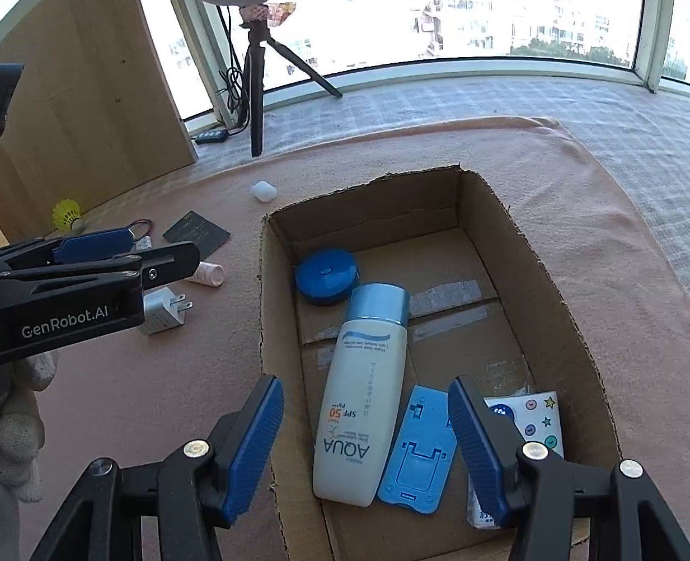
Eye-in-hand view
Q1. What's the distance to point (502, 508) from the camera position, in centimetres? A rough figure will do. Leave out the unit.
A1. 6

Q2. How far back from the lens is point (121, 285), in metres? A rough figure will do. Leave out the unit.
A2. 0.10

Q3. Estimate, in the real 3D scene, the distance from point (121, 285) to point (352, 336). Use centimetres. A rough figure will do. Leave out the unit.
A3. 15

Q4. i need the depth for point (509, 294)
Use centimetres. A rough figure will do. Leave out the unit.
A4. 23

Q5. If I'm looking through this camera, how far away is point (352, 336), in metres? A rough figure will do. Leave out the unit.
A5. 0.22

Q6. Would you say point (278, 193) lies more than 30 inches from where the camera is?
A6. No.

